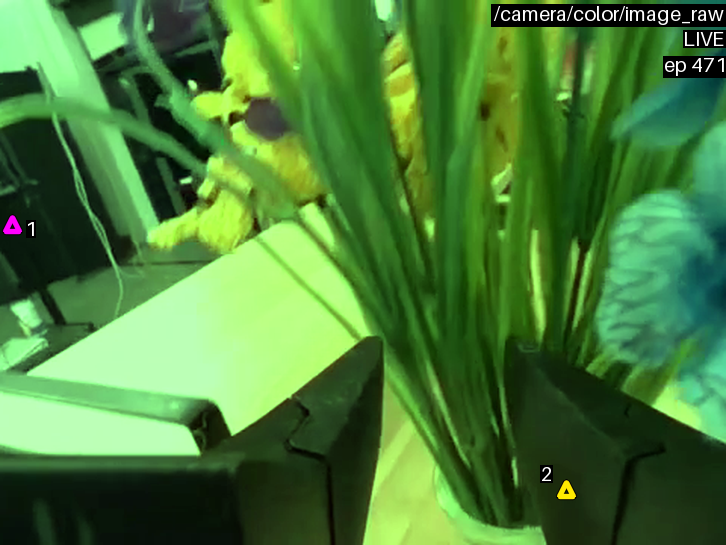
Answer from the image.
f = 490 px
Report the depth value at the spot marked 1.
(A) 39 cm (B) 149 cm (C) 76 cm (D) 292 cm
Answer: D
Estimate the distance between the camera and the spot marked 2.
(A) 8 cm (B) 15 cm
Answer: A
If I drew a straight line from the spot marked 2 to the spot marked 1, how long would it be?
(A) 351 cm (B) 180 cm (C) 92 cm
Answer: A
